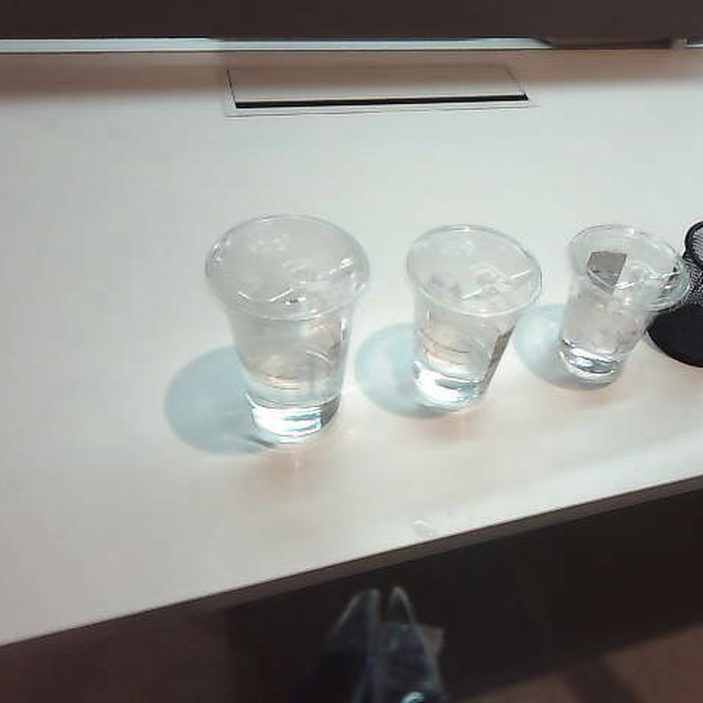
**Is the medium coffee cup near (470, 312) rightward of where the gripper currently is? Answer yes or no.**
Yes.

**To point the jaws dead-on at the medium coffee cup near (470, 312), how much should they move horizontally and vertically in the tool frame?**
2.1 cm right, 10.9 cm down.

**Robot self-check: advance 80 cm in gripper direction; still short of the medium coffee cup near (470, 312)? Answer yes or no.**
No.

